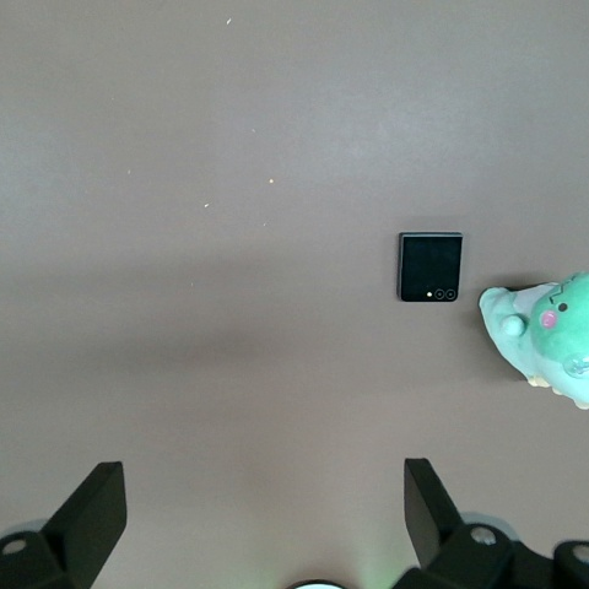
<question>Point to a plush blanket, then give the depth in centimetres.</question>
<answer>The camera can't see the plush blanket from here.</answer>
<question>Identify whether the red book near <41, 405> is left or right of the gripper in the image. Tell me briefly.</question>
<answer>I don't see the red book anywhere in the frame.</answer>
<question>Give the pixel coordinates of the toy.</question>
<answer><569, 339></answer>
